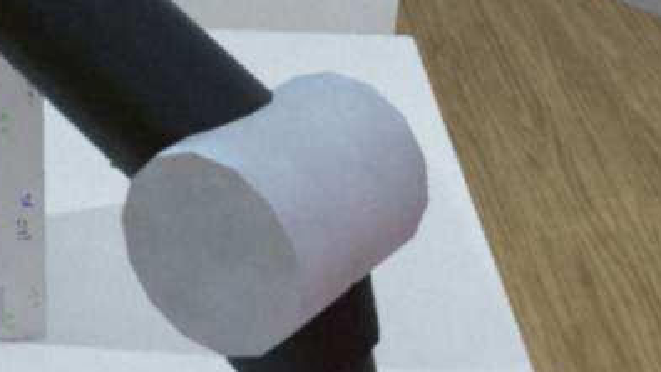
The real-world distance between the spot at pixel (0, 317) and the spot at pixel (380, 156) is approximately 59.6 centimetres.
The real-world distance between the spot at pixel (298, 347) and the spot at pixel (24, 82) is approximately 48.1 centimetres.
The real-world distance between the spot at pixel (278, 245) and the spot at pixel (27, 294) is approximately 59.9 centimetres.
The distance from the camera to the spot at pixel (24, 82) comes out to 103.1 centimetres.
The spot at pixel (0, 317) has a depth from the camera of 113.3 centimetres.
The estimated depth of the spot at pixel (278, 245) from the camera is 57.7 centimetres.
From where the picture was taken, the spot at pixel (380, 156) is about 63.0 centimetres away.
